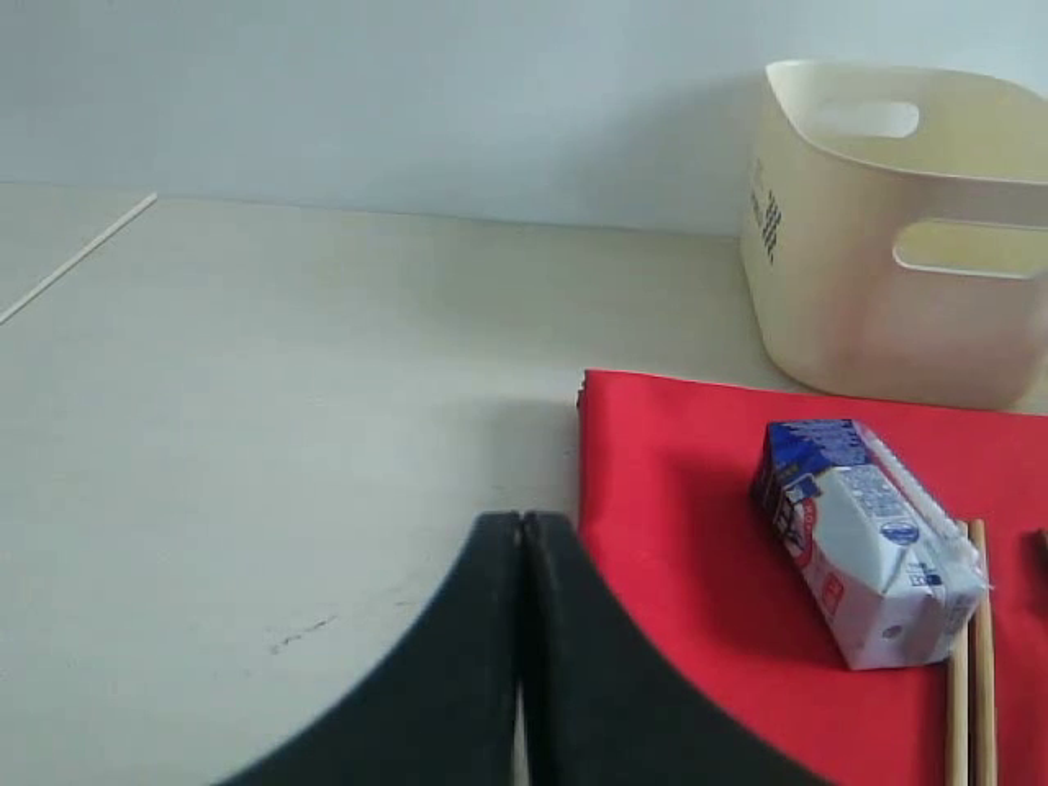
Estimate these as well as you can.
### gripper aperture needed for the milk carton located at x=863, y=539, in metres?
Something like 0.061 metres.

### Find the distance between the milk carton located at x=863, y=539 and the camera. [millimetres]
The depth is 314 millimetres.

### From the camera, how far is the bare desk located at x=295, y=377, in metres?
Roughly 0.482 metres.

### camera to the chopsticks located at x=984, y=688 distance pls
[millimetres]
Its depth is about 307 millimetres.

